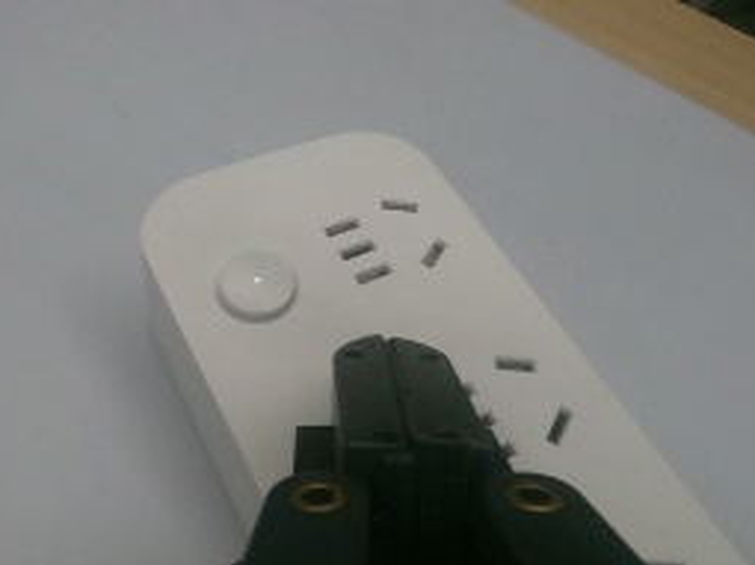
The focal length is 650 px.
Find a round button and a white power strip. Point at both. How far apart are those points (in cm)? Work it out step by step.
Round button: at (259, 282), depth ~ 12.2 cm
White power strip: at (398, 312), depth ~ 12.4 cm
Gap in the image plane ~ 2.7 cm
Depth gap = 12.4 - 12.2 = 0.2 cm
Straight-line distance = sqrt(gap in the image plane**2 + depth gap**2) = sqrt(2.7**2 + 0.2**2) = 2.7 cm
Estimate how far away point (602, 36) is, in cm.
26.2
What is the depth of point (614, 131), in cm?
21.0
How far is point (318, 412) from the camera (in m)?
0.10
